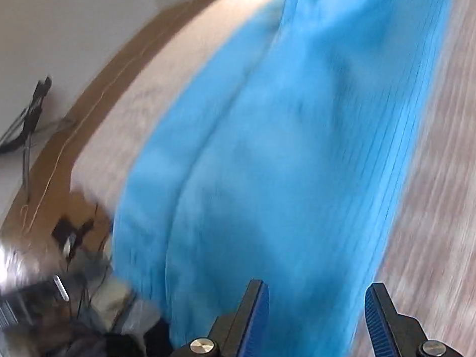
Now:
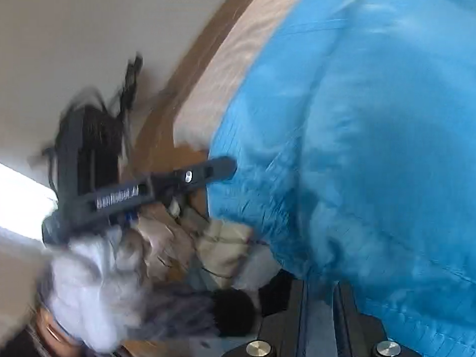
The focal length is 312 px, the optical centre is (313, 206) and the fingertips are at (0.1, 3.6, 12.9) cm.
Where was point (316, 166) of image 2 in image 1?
[178, 249]
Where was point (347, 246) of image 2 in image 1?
[197, 313]
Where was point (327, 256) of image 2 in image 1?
[185, 317]
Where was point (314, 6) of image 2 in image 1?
[202, 91]
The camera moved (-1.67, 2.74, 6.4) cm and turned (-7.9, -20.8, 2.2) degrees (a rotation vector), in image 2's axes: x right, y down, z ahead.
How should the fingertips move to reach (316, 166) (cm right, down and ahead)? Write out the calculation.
In image 1: (178, 249)
Lens distortion: too large to triangulate
Depth by eye ≈ 16.8 cm
Right of the camera = (x - centre x) × depth / focal length = (316 - 313) × 16.8 / 312 = 0.2 cm
Down from the camera = (y - centre y) × depth / focal length = (166 - 206) × 16.8 / 312 = -2.2 cm
From the fingertips = (right, down, depth) - fingertips = (0.2, -2.2, 16.8) - (0.1, 3.6, 12.9) = (0.1, -5.8, 3.9) cm
Between the fingers? no
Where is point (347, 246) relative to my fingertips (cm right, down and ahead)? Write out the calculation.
In image 1: (197, 313)
Lens distortion: too large to triangulate
Depth by eye ≈ 14.0 cm
Right of the camera = (x - centre x) × depth / focal length = (347 - 313) × 14.0 / 312 = 1.5 cm
Down from the camera = (y - centre y) × depth / focal length = (246 - 206) × 14.0 / 312 = 1.8 cm
From the fingertips = (right, down, depth) - fingertips = (1.5, 1.8, 14.0) - (0.1, 3.6, 12.9) = (1.4, -1.8, 1.1) cm
Between the fingers? no
